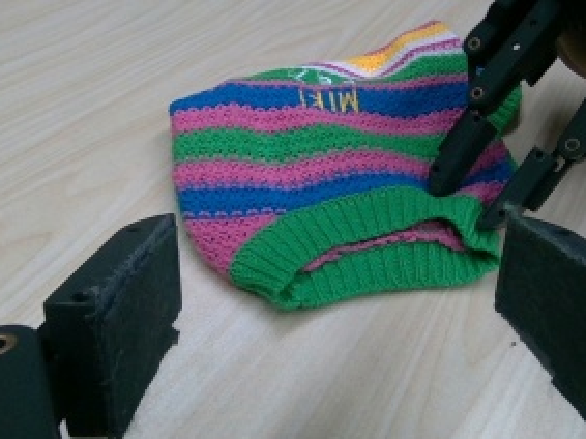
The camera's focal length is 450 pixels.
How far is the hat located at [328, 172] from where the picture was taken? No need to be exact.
0.20 m
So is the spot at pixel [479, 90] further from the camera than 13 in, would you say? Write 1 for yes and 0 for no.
0
